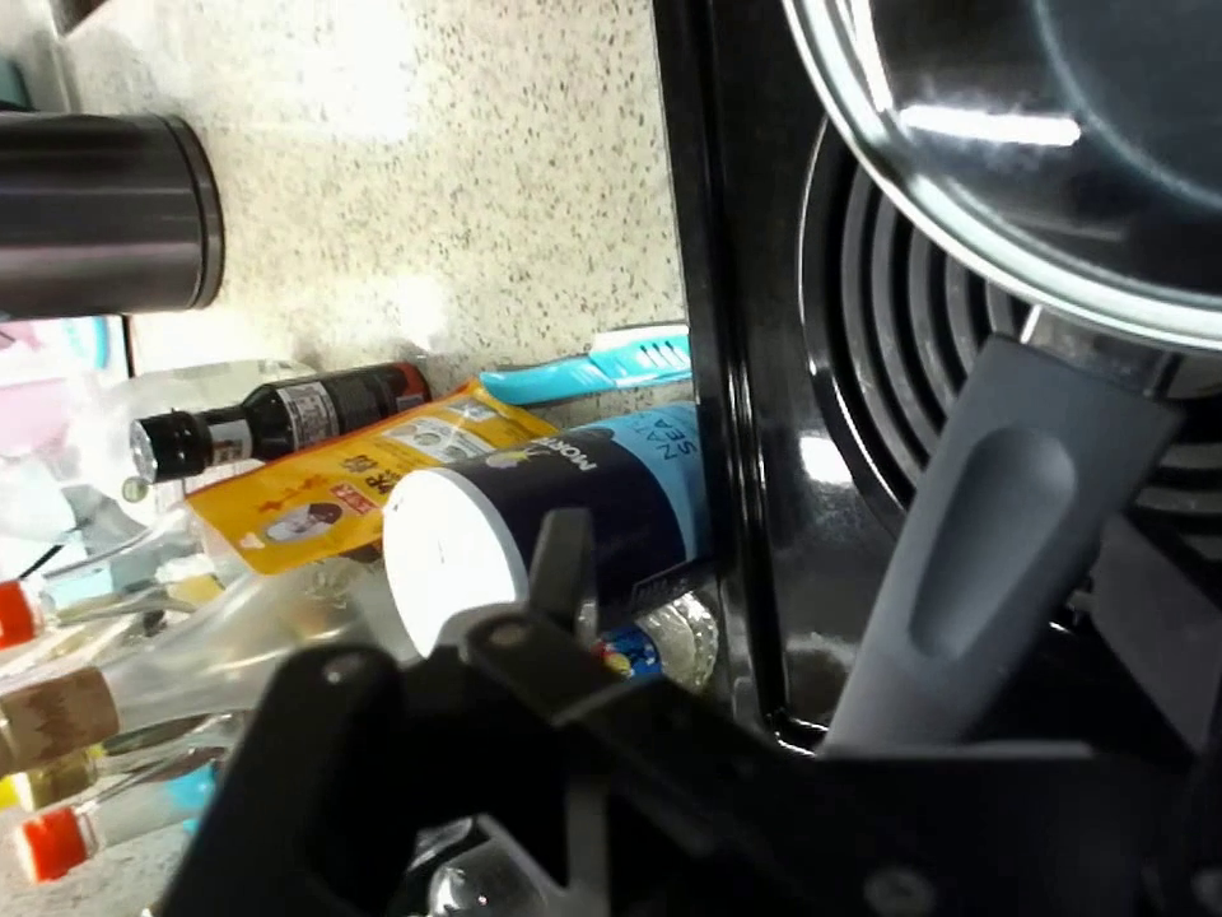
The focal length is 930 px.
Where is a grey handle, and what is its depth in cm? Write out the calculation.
Pixel: (1054, 441)
Endpoints: (902, 530), (1053, 607)
Span in the image = √((1053 − 902)² + (607 − 530)²) = 169 px
Actual span ≈ 3.3 cm
Depth = focal length × actual span ÷ span in the image = 930 × 3.3 ÷ 169 = 18.2 cm
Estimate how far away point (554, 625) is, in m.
0.119
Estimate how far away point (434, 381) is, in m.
0.568
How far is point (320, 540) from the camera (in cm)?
41.2
